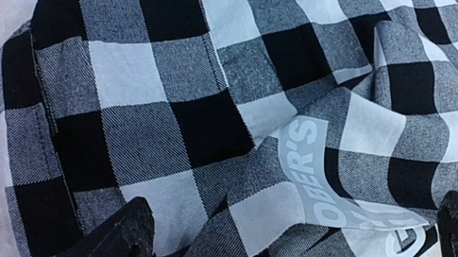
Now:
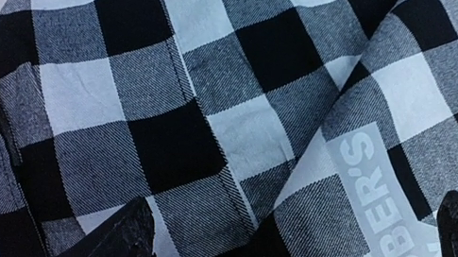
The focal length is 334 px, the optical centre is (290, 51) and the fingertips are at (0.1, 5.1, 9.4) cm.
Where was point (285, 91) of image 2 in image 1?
[300, 90]
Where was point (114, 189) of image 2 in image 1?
[158, 162]
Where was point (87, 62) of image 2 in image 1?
[131, 45]
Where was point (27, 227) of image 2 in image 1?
[61, 196]
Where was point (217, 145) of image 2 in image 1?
[246, 130]
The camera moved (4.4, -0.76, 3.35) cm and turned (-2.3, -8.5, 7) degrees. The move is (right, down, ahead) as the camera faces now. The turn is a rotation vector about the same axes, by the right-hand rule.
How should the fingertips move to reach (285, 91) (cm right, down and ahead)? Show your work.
In image 1: (300, 90)
Lens distortion: small
Without the rotation = (300, 90) rotated by (2.3, 8.5, -7) degrees = (354, 72)
Parallax in x = 354 - 285 = 69 px
Pixels from centre = 354 - 290 = 64 px
Depth = (focal length * move right - pixels from centre * move ahead) / parallax = (334 * 4.4 - 64 * 3.35) / 69 = (1469.6 - 214.4) / 69 = 1255.2 / 69 = 18.2 cm
Right of the camera = (x - centre x) * depth / focal length = (285 - 290) * 18.2 / 334 = -0.3 cm
Down from the camera = (y - centre y) * depth / focal length = (91 - 51) * 18.2 / 334 = 2.2 cm
Offset = (right, down, depth) - fingertips = (-0.3, 2.2, 18.2) - (0.1, 5.1, 9.4) = (-0.4, -2.9, 8.8) cm
Between the fingers? no
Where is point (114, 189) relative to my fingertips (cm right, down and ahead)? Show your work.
In image 1: (158, 162)
Lens distortion: too large to triangulate
Depth ~ 12.9 cm
Right of the camera ~ -8.0 cm
Down from the camera ~ 6.3 cm
Offset = (right, down, depth) - fingertips = (-8.0, 6.3, 12.9) - (0.1, 5.1, 9.4) = (-8.1, 1.2, 3.5) cm
Between the fingers? no
